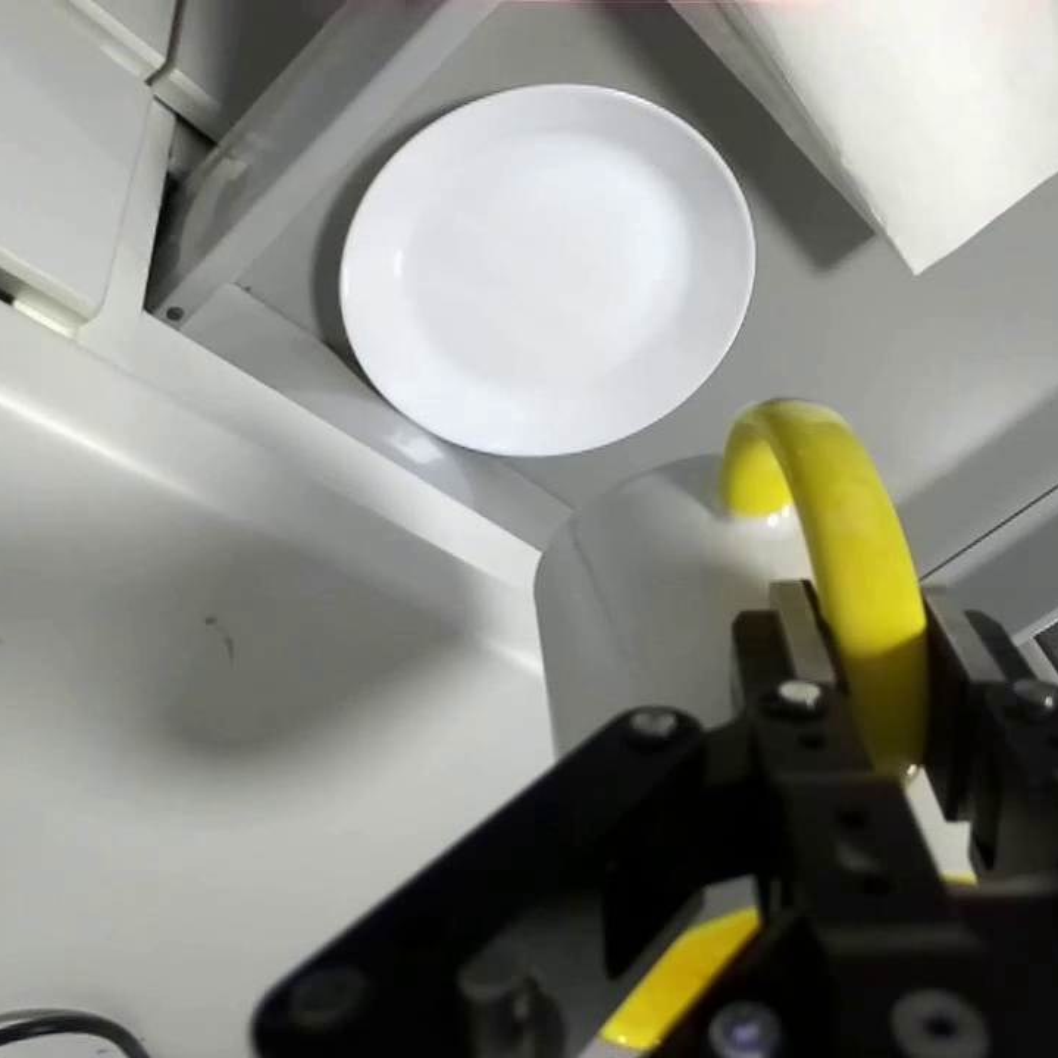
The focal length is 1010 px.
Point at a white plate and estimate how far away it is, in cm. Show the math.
Location: (548, 252)
Edges: (341, 270), (753, 270)
Span in the image = 753 - 341 = 412 px
Actual span ≈ 18.6 cm
Depth = focal length · actual span / span in the image = 1010 · 18.6 / 412 = 45.6 cm
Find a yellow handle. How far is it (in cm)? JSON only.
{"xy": [797, 460], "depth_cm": 16.5}
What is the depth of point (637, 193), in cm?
44.9
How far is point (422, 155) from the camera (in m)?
0.403
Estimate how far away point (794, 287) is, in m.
0.513
